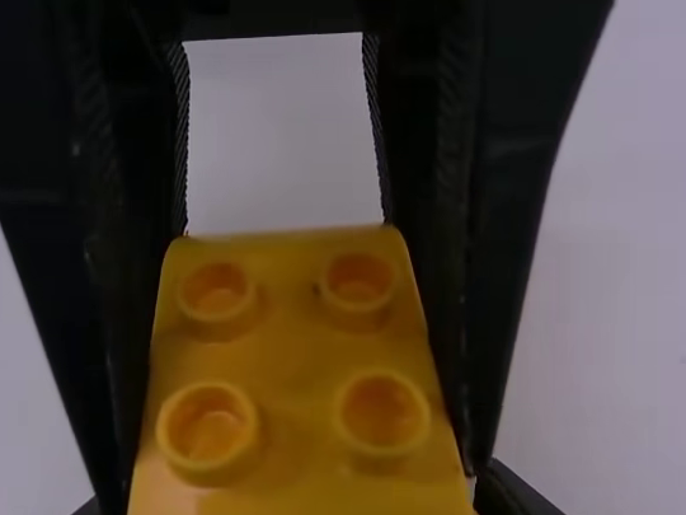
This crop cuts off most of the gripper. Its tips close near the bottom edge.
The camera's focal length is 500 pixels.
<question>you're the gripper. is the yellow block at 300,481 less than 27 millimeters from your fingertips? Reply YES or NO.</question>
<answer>NO</answer>
